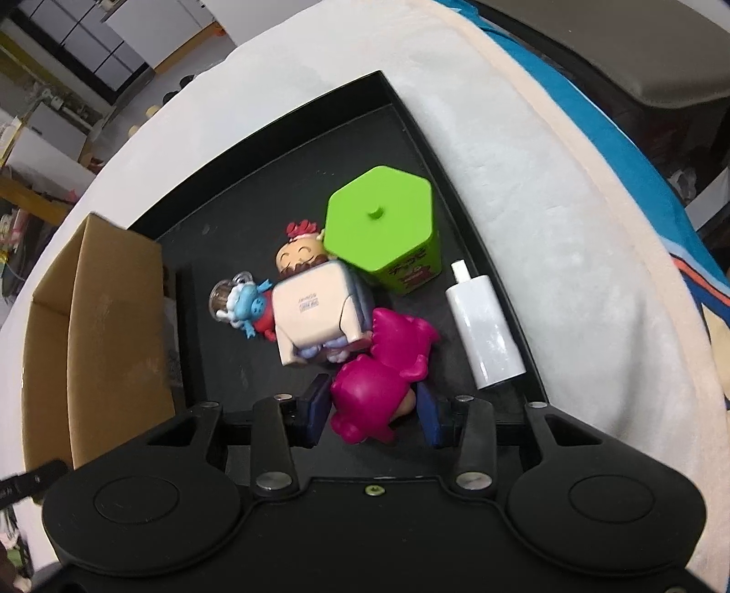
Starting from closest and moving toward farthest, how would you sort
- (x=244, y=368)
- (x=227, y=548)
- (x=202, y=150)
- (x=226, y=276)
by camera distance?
(x=227, y=548)
(x=244, y=368)
(x=226, y=276)
(x=202, y=150)

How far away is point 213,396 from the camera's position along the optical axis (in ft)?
0.710

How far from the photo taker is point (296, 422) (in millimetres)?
100

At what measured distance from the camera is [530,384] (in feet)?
0.462

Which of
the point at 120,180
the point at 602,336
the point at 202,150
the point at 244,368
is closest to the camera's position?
the point at 602,336

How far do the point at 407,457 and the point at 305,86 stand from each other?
33.7cm

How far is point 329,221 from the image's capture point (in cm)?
16.4

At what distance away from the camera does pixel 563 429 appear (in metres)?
0.079

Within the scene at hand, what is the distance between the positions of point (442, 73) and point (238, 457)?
32.2 cm

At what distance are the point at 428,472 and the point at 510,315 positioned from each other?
0.092 m

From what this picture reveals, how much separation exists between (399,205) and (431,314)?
0.063 m

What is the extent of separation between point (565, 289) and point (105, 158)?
100.53 inches

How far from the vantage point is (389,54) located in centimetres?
25.9

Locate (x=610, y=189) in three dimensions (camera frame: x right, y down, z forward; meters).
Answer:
(0.141, -0.068, 0.158)

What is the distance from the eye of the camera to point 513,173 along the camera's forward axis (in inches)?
7.30

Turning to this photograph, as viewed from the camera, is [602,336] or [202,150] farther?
[202,150]

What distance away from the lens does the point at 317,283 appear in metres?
0.161

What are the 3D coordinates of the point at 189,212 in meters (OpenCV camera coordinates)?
(-0.177, -0.088, 0.282)

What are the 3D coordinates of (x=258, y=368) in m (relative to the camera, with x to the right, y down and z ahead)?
(-0.076, 0.042, 0.210)

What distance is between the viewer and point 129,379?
0.179m

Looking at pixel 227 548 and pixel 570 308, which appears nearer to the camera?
pixel 227 548

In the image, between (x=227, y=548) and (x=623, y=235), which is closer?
(x=227, y=548)

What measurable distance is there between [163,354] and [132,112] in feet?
8.395
